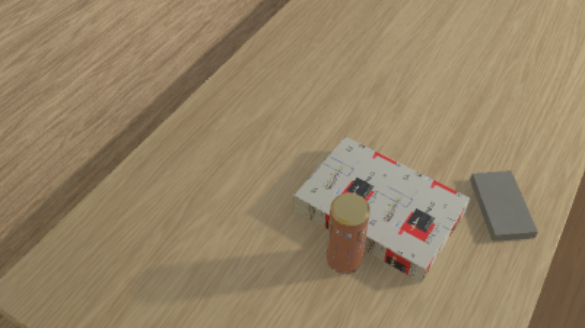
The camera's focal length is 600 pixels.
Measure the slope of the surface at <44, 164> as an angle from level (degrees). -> Roughly 90 deg
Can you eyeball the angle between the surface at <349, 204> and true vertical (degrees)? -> Roughly 90 deg
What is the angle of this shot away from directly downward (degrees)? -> Roughly 40 deg
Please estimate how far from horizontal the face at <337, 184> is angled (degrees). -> Roughly 0 deg
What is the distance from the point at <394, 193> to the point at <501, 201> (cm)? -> Roughly 17.1 cm
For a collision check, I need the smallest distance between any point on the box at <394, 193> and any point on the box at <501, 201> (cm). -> Roughly 2.6 cm
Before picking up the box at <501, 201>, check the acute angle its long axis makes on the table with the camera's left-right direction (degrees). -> Roughly 85 deg
